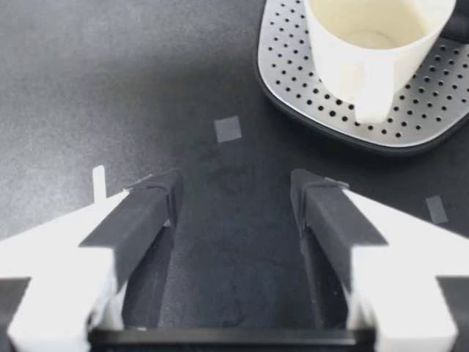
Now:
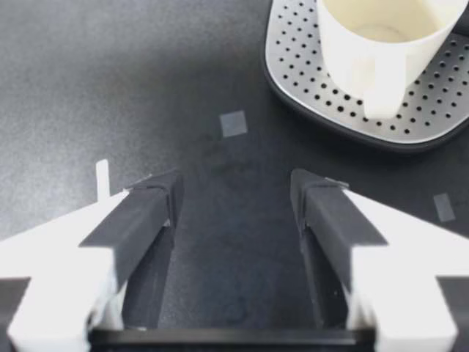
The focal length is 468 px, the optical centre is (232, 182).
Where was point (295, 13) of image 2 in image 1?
[287, 20]
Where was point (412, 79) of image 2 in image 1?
[402, 84]
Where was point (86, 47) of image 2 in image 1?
[81, 54]
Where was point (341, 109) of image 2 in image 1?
[333, 114]
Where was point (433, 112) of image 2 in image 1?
[424, 116]
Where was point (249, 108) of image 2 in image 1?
[243, 114]
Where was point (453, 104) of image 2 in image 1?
[444, 108]
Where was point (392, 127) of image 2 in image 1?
[383, 131]
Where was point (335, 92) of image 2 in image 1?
[327, 97]
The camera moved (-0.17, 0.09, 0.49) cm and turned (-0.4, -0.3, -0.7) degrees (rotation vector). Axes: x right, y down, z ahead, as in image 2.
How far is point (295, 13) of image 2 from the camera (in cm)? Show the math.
In image 1: (287, 20)
Lens distortion: small
Without the rotation = (287, 20) rotated by (0.4, 0.3, 0.7) degrees = (292, 17)
Shift in y = 17 - 13 = 4 px, too small to triangulate
Depth: about 34.7 cm
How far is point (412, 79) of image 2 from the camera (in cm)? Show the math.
In image 1: (402, 84)
Lens distortion: small
Without the rotation = (402, 84) rotated by (0.4, 0.3, 0.7) degrees = (406, 82)
Shift in x = 406 - 412 = -6 px, too small to triangulate
Depth: about 29.2 cm
